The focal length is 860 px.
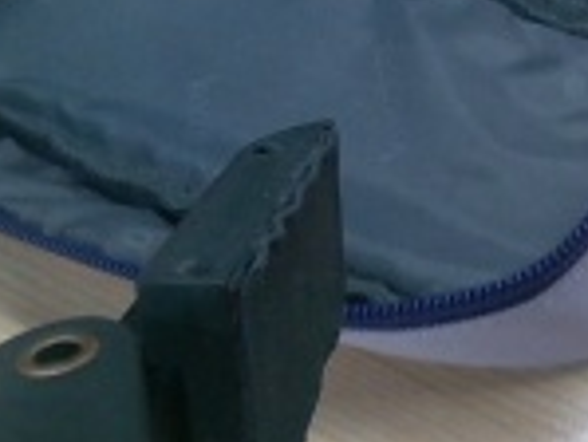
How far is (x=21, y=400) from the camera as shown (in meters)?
0.069

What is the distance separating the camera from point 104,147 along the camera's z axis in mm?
228

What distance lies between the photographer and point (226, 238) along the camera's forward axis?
8.0cm

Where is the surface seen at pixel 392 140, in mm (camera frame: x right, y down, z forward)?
(24, -19, 204)

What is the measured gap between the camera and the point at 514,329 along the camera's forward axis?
5.76 inches

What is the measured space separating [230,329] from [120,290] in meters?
0.147

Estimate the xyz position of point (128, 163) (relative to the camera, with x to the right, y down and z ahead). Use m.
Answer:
(-0.038, -0.014, 0.221)

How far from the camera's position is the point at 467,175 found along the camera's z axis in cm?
19.0

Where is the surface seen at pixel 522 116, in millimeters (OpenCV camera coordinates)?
(53, -24, 193)

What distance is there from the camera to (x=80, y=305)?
0.218 m

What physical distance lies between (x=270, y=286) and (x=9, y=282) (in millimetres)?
165

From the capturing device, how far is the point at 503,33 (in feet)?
0.690

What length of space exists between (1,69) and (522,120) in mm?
139

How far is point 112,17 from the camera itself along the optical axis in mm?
251

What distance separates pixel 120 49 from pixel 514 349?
143 mm

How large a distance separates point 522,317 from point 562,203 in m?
0.043

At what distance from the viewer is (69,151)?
224mm
